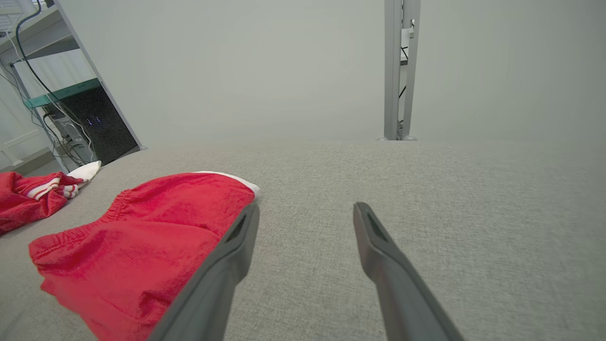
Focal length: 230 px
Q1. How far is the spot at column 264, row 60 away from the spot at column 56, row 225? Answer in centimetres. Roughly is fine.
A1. Straight line: 55 cm.

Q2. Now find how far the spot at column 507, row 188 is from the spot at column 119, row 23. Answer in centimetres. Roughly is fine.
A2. approx 102 cm

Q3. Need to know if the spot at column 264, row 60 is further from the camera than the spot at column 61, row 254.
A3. yep

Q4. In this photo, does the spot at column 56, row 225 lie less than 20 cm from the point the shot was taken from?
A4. nope

